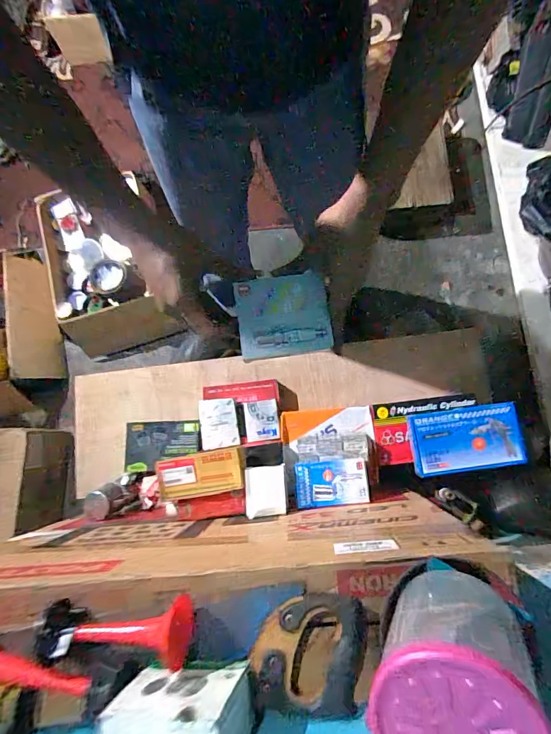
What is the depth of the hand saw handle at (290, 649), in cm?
43.9
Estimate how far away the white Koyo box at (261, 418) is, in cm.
100.4
